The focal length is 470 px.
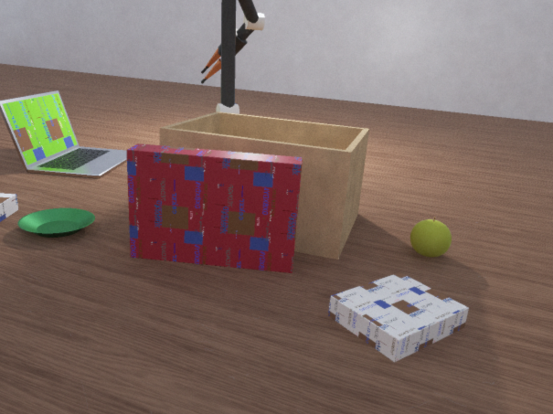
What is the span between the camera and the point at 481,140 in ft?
7.981

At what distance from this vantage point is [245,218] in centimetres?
85.3

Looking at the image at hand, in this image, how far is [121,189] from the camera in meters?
1.280

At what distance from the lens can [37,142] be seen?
143.3cm

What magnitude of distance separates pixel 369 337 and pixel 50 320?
464 millimetres

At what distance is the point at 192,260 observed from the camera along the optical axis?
88.8 cm

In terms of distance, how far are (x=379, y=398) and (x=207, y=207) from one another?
17.15 inches

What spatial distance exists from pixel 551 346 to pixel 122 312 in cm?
64.9

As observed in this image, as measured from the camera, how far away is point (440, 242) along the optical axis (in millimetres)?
954

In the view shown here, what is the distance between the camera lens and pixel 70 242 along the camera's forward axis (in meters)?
0.942

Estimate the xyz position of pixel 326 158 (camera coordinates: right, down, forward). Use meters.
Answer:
(0.095, -0.092, 0.897)

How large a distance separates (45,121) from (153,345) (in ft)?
3.667

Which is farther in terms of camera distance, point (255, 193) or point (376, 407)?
point (255, 193)

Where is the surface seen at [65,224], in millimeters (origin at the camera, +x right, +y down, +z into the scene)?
(-455, 37, 1017)

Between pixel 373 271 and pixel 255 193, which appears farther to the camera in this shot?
pixel 373 271

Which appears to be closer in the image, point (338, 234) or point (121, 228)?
point (338, 234)

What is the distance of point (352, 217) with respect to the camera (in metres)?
1.097
